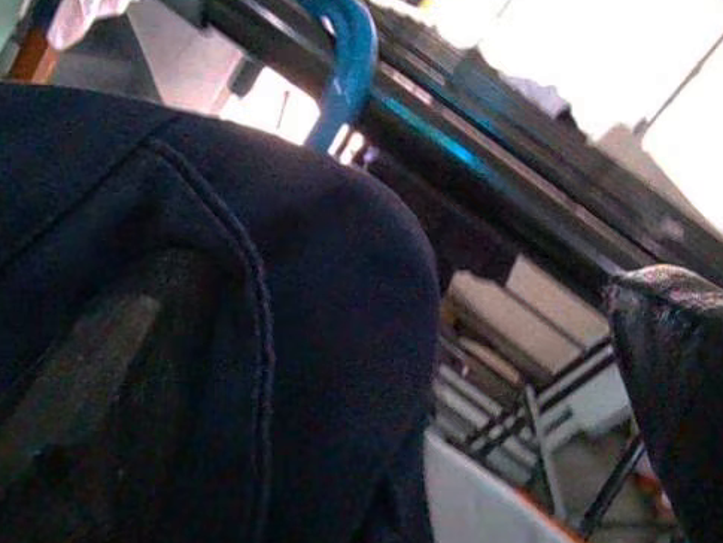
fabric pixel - [343, 306]
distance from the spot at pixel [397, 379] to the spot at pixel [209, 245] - 3.8 cm
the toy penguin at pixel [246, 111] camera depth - no toy penguin in view
